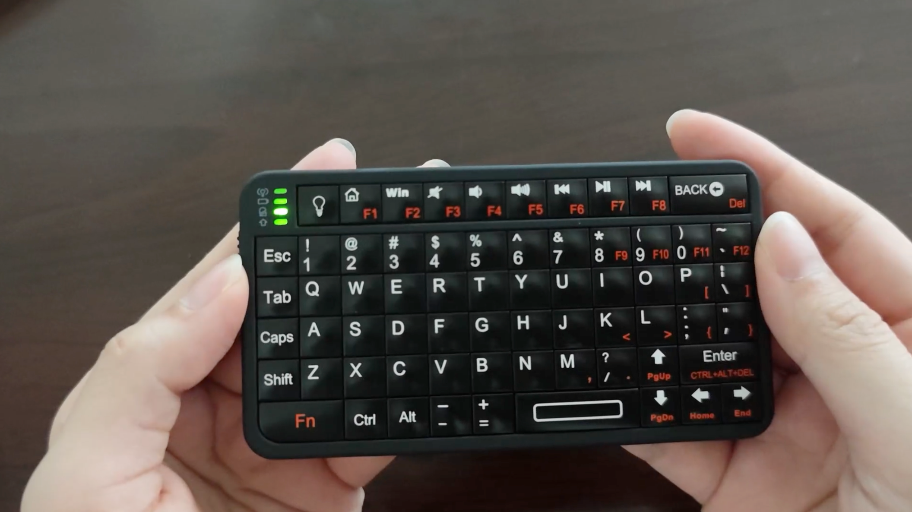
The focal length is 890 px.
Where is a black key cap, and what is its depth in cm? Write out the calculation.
Pixel: (577, 410)
Endpoints: (516, 414), (638, 407)
Size in the image = √((638 - 516)² + (414 - 407)²) = 122 px
True size ≈ 3.6 cm
Distance = focal length · true size / size in the image = 890 · 3.6 / 122 = 26.3 cm
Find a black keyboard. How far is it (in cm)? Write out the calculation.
Pixel: (501, 307)
Endpoints: (246, 318), (757, 303)
Size in the image = √((757 - 246)² + (318 - 303)²) = 511 px
True size ≈ 15.0 cm
Distance = focal length · true size / size in the image = 890 · 15.0 / 511 = 26.1 cm
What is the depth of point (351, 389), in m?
0.259
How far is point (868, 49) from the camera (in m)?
0.311
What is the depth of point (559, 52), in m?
0.313
